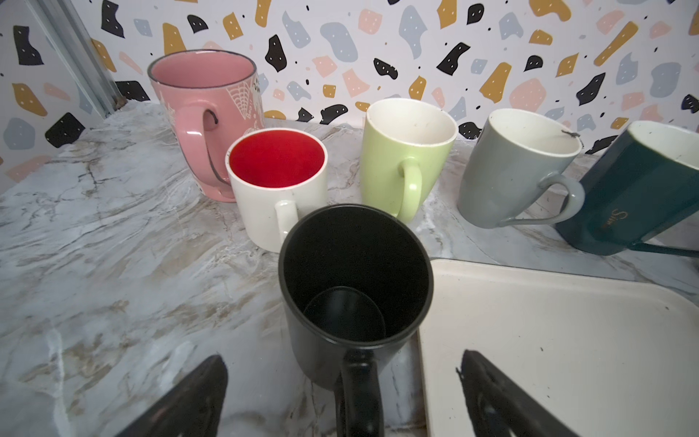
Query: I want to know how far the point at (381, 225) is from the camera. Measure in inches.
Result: It's roughly 6.1 in from the lens.
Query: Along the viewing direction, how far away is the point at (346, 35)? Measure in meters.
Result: Its depth is about 0.355 m.
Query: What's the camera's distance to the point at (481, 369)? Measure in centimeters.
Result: 8.1 cm from the camera.
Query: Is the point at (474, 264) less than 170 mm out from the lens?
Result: no
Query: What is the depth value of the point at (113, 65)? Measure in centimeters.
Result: The camera is 39.2 cm from the point at (113, 65).
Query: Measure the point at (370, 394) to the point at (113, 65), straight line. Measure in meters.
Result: They're about 0.569 m apart.
